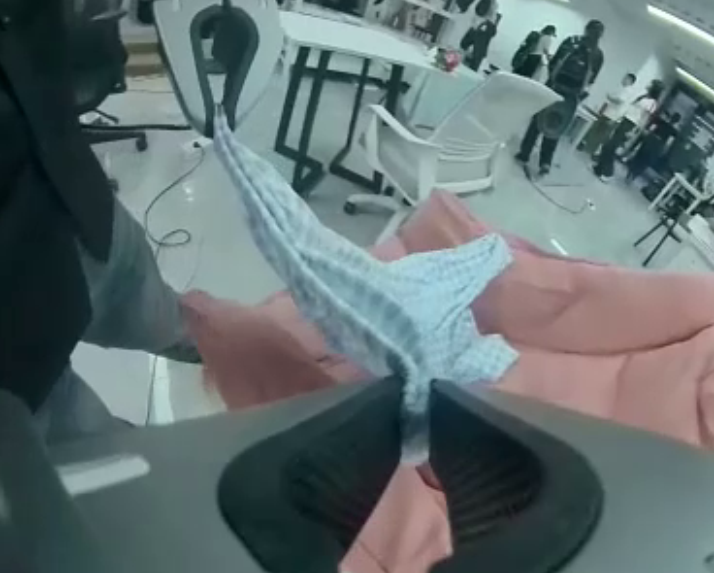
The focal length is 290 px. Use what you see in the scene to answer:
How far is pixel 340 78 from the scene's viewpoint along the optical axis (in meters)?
2.473

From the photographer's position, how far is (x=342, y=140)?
1.803 metres

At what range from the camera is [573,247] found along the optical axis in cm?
173.3

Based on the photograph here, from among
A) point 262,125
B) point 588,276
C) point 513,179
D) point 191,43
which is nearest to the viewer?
point 191,43

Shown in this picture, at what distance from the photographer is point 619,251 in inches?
73.29

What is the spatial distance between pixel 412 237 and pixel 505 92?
1.764 feet

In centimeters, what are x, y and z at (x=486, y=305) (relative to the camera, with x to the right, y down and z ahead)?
(27.5, 4.9, 58.8)

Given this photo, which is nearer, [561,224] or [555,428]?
[555,428]

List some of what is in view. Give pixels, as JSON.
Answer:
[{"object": "cloth", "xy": [359, 302]}]

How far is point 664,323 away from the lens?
12.50 inches

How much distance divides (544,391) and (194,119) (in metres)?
0.591

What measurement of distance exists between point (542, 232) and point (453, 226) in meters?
1.573

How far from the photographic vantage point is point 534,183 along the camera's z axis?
2204mm

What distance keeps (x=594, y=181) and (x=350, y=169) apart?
3.319 meters

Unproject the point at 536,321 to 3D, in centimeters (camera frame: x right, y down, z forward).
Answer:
(35.2, 8.2, 51.2)

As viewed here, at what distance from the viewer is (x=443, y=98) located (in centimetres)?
168.3

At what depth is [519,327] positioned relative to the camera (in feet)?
1.778

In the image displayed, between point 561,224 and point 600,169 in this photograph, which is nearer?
point 561,224
